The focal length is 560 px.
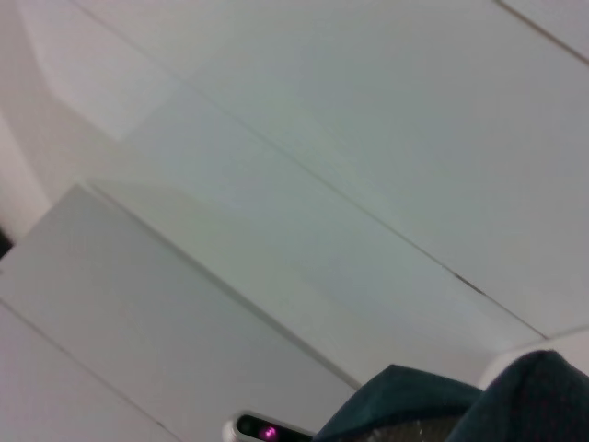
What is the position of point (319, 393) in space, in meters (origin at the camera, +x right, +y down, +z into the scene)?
(0.048, 0.426, 1.397)

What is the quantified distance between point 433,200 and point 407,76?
168 mm

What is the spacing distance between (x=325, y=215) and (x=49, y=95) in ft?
2.04

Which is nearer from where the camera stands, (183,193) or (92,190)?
(183,193)

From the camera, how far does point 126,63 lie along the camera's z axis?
79.2 cm

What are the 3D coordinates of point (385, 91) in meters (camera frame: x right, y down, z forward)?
(0.081, -0.125, 0.533)

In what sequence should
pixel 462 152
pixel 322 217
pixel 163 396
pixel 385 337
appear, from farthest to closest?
pixel 163 396 → pixel 385 337 → pixel 322 217 → pixel 462 152

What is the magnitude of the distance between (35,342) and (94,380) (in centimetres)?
17.5

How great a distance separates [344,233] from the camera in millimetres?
807

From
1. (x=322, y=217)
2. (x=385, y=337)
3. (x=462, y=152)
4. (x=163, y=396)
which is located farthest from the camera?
(x=163, y=396)

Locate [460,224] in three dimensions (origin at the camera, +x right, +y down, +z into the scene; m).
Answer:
(0.181, 0.002, 0.632)

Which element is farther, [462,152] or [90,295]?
[90,295]

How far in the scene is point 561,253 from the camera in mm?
588

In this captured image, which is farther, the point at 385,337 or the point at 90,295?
the point at 90,295

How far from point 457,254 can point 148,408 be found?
38.84 inches

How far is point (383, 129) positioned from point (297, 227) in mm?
335

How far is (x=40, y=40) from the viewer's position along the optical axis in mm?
893

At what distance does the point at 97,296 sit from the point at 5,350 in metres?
0.25

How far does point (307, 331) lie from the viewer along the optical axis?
131.5 cm

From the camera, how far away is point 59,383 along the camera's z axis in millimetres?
1375

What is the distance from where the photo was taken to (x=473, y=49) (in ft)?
1.46

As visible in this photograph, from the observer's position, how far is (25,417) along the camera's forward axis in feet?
4.44

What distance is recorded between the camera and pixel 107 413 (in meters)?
1.37
